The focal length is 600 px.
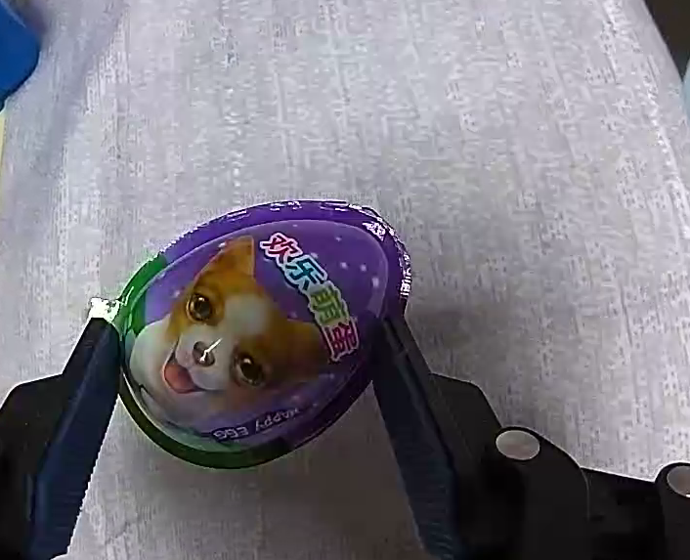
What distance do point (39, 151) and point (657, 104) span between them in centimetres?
23.4

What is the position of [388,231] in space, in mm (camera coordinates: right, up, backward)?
(9, 10, -130)

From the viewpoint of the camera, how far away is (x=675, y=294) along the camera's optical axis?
14.8cm

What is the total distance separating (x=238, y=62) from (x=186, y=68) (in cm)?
2.3

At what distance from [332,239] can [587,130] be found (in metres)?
0.091

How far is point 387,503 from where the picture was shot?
6.33 inches

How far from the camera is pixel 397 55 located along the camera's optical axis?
0.605ft

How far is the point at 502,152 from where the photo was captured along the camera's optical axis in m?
0.169

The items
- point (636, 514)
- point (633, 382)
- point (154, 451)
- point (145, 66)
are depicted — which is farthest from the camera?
point (145, 66)

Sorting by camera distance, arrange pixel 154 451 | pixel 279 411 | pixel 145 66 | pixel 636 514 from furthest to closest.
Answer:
pixel 145 66 → pixel 154 451 → pixel 279 411 → pixel 636 514

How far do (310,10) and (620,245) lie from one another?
13.0 cm

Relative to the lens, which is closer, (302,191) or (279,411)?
(279,411)

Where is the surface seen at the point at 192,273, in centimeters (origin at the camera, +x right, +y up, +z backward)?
(-3.0, 0.1, -11.5)

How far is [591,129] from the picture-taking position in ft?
0.531

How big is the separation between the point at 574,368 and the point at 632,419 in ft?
0.074

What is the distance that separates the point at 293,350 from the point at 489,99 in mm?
105

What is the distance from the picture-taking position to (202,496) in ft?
0.578

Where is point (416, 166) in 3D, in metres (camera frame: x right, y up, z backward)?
(0.022, 0.033, -0.176)

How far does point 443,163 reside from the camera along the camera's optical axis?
0.174 m

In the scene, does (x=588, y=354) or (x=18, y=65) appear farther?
(x=18, y=65)

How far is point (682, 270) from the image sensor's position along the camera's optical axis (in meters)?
0.148

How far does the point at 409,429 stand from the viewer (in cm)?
9.2

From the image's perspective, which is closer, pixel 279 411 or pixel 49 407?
pixel 49 407
